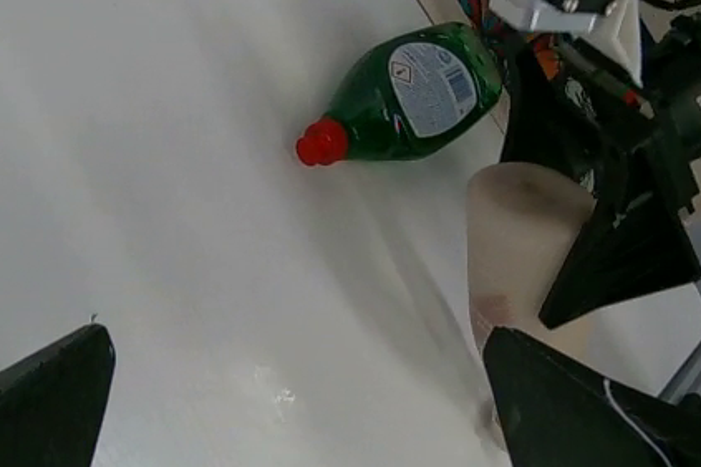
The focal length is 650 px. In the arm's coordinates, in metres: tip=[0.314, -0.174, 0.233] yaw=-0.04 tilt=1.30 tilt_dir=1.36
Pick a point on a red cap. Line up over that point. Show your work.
Red cap: pixel (325, 143)
Spot straight below the gripper: (70, 436)
Error right in the picture: about 0.126 m
Error up in the picture: about 0.193 m
Picture right, in the arm's axes = (cos(yaw), sin(yaw)) = (cos(-0.04), sin(-0.04)) = (0.999, -0.040)
Picture up, in the arm's axes = (-sin(yaw), cos(yaw)) = (0.040, 0.999)
Move = error right * picture right + error up * picture up = 0.126 * (0.999, -0.040) + 0.193 * (0.040, 0.999) = (0.134, 0.188) m
Goal = tip + move = (0.314, -0.174) + (0.134, 0.188) = (0.448, 0.014) m
Distance to move = sqrt(0.134^2 + 0.188^2) = 0.231 m
Lined up before the move (within 0.02 m)? 0.231 >= 0.02, so no
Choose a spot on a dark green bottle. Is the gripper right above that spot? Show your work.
Dark green bottle: pixel (420, 88)
Spot straight below the gripper: (70, 436)
Error right in the picture: about 0.201 m
Error up in the picture: about 0.260 m
Picture right, in the arm's axes = (cos(yaw), sin(yaw)) = (cos(-0.04), sin(-0.04)) = (0.999, -0.040)
Picture up, in the arm's axes = (-sin(yaw), cos(yaw)) = (0.040, 0.999)
Move = error right * picture right + error up * picture up = 0.201 * (0.999, -0.040) + 0.260 * (0.040, 0.999) = (0.211, 0.252) m
Goal = tip + move = (0.314, -0.174) + (0.211, 0.252) = (0.525, 0.078) m
Distance to move = sqrt(0.211^2 + 0.252^2) = 0.329 m
Lined up (within 0.02 m)? 0.329 >= 0.02, so no
